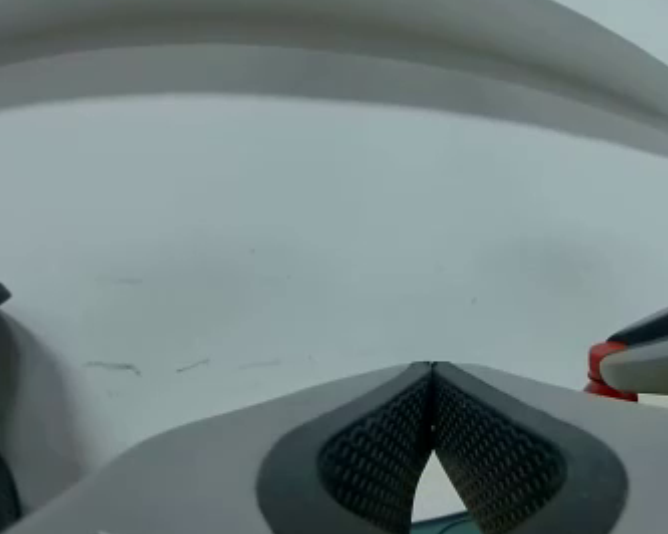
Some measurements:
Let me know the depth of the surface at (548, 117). 17.0 in
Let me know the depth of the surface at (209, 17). 15.1 in
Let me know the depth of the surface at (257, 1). 14.4 in
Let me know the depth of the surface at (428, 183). 15.6 in
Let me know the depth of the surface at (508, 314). 15.4 in
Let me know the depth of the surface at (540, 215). 16.2 in
